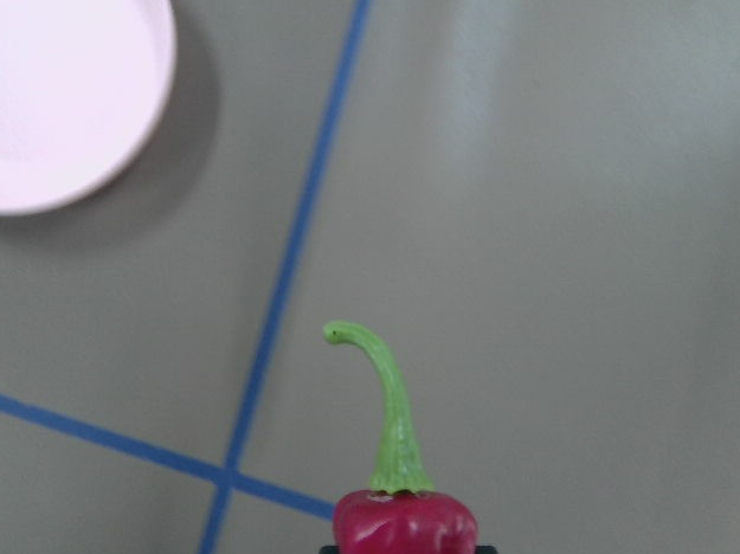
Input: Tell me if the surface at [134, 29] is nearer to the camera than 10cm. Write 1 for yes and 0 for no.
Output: 0
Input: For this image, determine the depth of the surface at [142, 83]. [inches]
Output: 13.3in from the camera.
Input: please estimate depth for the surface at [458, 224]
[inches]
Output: The camera is 13.2in from the surface at [458, 224].
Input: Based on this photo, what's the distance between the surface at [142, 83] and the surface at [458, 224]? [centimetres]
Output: Close to 21.2cm.
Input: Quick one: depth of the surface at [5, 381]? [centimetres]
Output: Roughly 33.4cm.
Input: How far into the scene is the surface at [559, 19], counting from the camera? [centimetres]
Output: Approximately 34.4cm.
